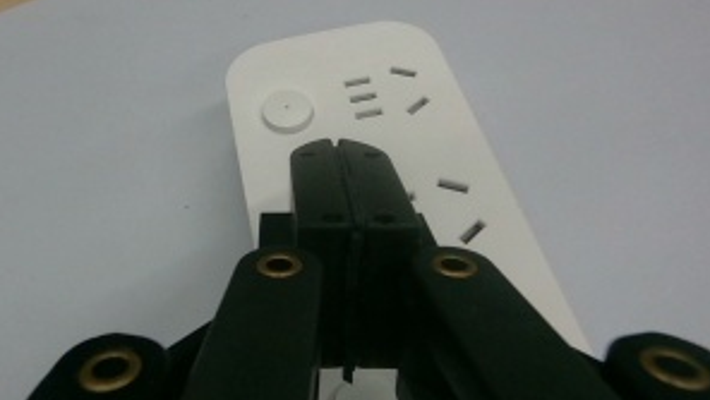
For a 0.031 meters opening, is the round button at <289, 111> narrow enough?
yes
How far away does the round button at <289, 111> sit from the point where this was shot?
0.147 meters
